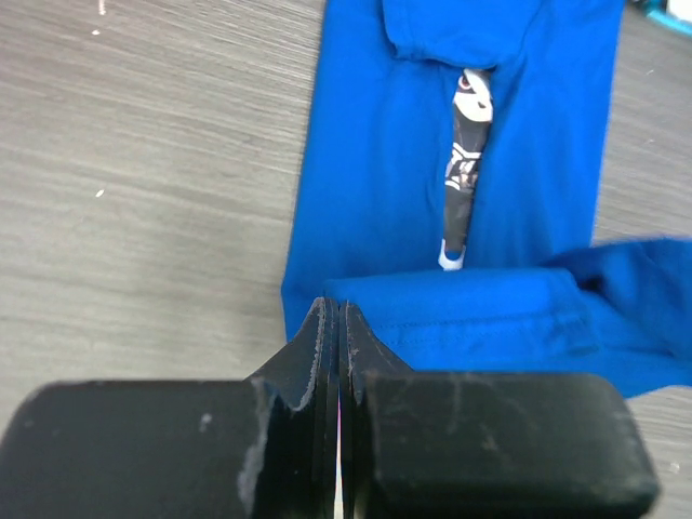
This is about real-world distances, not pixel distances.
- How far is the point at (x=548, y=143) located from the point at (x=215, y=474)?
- It comes to 36.5 cm.
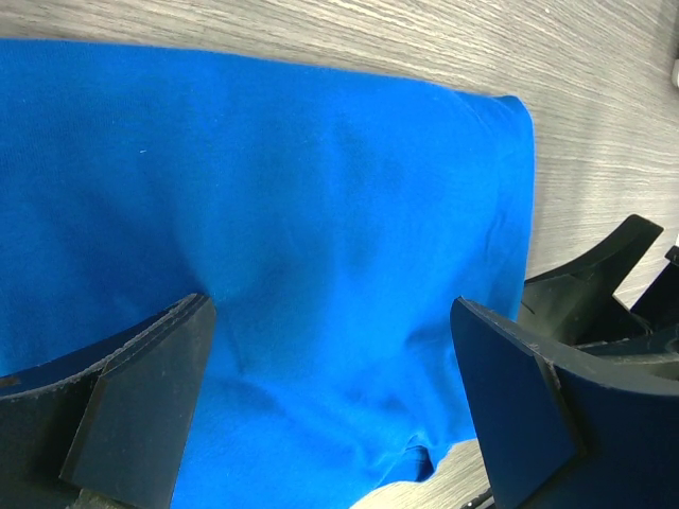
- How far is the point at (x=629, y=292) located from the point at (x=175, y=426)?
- It comes to 51.9 cm.
